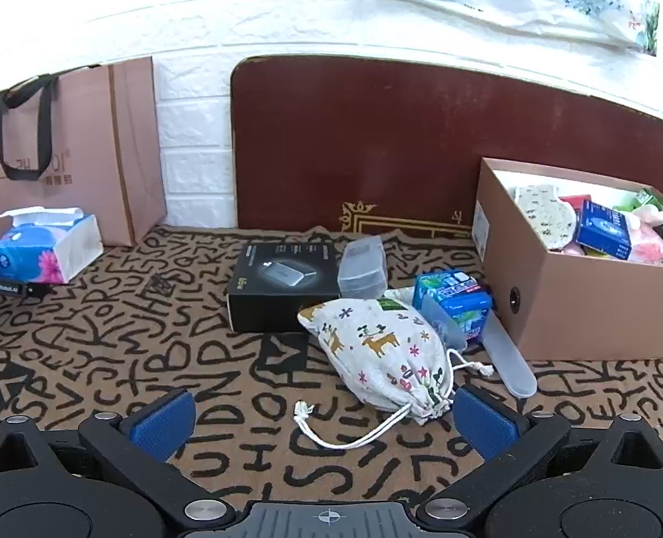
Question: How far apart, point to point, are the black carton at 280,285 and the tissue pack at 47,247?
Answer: Going straight from the black carton at 280,285 to the tissue pack at 47,247 covers 300 millimetres.

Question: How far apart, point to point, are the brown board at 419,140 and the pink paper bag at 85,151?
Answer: Going straight from the brown board at 419,140 to the pink paper bag at 85,151 covers 446 millimetres.

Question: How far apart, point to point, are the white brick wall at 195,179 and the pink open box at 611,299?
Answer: Going straight from the white brick wall at 195,179 to the pink open box at 611,299 covers 566 millimetres.

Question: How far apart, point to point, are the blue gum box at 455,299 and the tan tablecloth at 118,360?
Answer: Going straight from the blue gum box at 455,299 to the tan tablecloth at 118,360 covers 306 millimetres.

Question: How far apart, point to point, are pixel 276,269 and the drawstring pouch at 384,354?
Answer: Going straight from pixel 276,269 to the drawstring pouch at 384,354 covers 155 millimetres.

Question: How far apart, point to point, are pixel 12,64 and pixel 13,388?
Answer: Going straight from pixel 12,64 to pixel 13,388 covers 595 millimetres.

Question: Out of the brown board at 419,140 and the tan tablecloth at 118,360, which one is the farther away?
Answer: Out of the brown board at 419,140 and the tan tablecloth at 118,360, the one further from the camera is the brown board.

